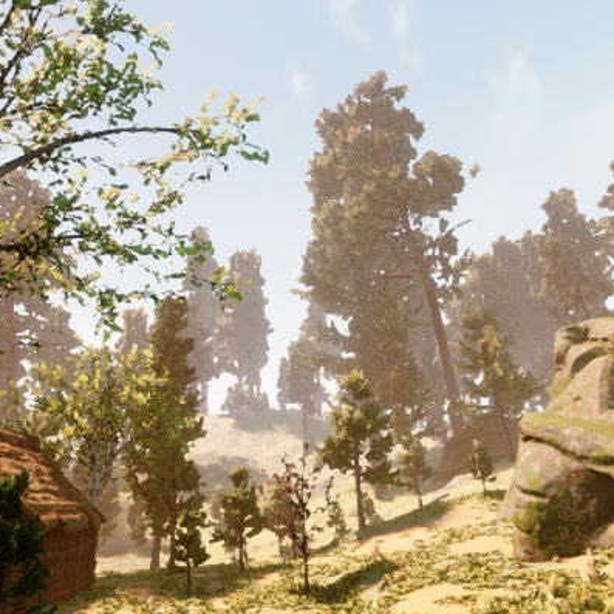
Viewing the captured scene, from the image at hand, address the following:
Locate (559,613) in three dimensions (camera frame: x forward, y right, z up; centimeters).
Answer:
(1009, 496, -610)

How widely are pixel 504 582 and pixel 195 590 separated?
1510cm

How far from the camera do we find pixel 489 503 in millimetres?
32644

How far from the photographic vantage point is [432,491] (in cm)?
5549

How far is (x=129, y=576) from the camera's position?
29.6 metres

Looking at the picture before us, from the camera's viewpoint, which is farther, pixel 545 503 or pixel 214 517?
pixel 214 517

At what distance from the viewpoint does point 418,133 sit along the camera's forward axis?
7663 centimetres

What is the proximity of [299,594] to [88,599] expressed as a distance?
32.2ft

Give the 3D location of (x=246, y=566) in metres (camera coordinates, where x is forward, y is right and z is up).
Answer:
(32.23, -4.12, -17.27)

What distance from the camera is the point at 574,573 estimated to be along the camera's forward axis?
14.8 meters

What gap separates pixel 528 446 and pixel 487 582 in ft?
21.0

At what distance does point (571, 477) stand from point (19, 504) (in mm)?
16881

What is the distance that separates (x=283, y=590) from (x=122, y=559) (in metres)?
33.8

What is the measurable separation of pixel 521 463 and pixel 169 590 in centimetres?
1748

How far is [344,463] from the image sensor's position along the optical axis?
35.4 metres

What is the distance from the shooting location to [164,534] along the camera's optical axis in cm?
3153

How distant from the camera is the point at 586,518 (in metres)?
16.9

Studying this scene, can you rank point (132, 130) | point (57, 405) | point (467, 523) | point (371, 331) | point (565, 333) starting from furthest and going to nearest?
point (371, 331)
point (565, 333)
point (467, 523)
point (57, 405)
point (132, 130)

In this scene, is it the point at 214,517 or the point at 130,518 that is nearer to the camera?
the point at 130,518

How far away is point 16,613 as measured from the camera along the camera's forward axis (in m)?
18.0

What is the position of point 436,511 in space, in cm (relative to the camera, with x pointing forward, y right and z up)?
(3407, 868, -1393)

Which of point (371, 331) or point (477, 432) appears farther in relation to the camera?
point (371, 331)

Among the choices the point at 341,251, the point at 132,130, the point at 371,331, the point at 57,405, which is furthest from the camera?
the point at 341,251
